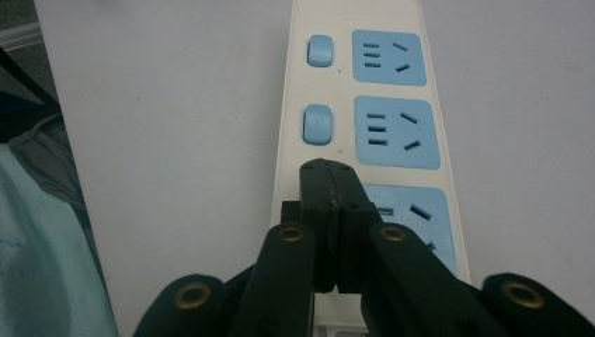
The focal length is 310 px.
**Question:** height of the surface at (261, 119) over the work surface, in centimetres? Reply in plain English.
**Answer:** Measured up from the work surface, the surface at (261, 119) is at 0 cm.

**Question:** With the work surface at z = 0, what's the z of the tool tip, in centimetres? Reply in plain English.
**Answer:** To bring its tips level with the work surface, the hand must descend 3 cm.

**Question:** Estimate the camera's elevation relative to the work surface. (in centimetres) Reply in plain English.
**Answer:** The lens's height over the work surface is 14 cm.

